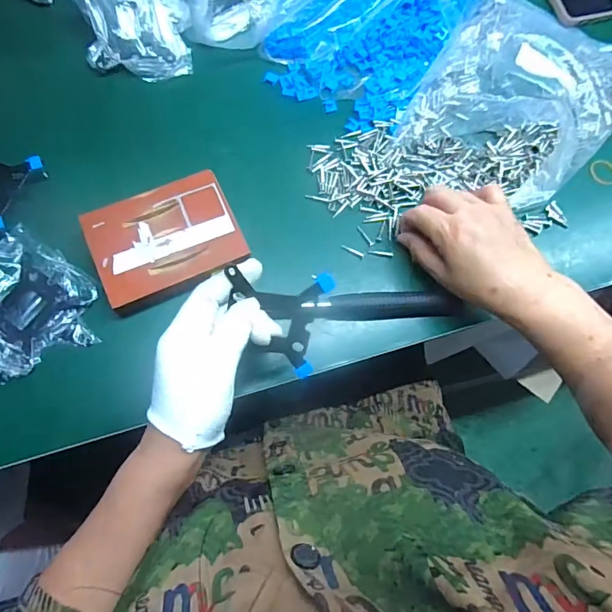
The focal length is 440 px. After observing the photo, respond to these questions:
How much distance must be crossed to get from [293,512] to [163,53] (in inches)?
18.76

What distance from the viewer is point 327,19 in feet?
1.643

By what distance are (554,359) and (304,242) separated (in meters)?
0.244

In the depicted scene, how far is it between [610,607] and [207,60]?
557mm

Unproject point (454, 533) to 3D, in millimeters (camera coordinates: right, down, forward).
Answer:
(81, 126, 256)

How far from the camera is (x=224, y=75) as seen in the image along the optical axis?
0.493 meters

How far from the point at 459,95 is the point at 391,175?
0.434 feet

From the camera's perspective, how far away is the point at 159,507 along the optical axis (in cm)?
31.0

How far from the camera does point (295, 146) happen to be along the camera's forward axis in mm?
482

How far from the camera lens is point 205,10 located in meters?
0.481

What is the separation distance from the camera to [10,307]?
1.300 ft

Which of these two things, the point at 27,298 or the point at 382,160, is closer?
the point at 27,298

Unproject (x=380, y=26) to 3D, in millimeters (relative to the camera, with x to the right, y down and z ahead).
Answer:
(87, -336, 534)

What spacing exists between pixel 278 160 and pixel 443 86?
21.3 cm

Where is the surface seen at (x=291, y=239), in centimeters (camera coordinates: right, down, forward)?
(-1.7, -6.9, 45.1)

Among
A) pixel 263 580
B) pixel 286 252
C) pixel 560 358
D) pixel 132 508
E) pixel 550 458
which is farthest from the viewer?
pixel 550 458

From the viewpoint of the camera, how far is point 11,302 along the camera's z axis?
0.398 metres

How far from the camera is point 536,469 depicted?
46.10 inches

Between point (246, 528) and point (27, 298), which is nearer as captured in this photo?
point (246, 528)

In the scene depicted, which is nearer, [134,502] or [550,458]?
[134,502]

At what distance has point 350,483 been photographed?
31.2 centimetres

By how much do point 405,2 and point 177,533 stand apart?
2.022 feet

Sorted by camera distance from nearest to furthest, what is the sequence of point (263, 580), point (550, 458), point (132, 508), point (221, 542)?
point (263, 580) < point (221, 542) < point (132, 508) < point (550, 458)
